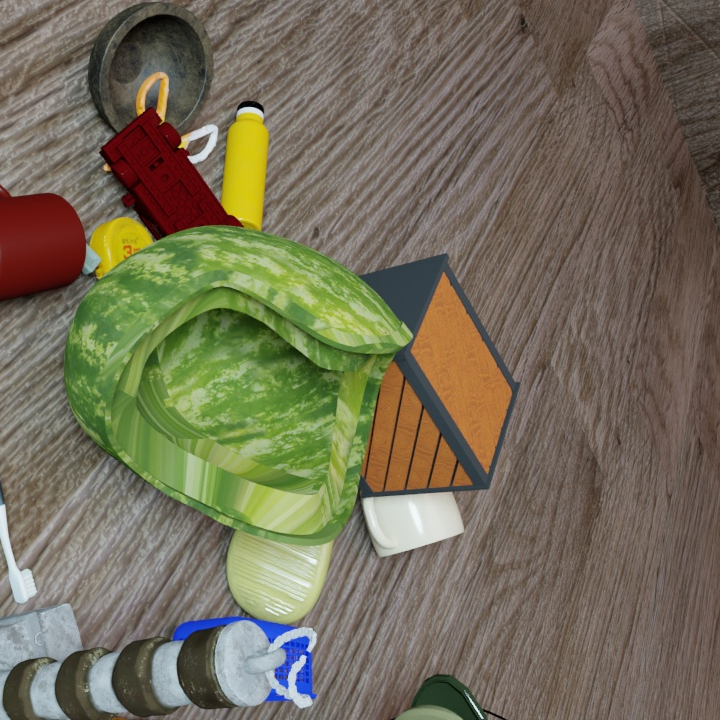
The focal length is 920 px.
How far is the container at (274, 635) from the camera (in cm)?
76.8
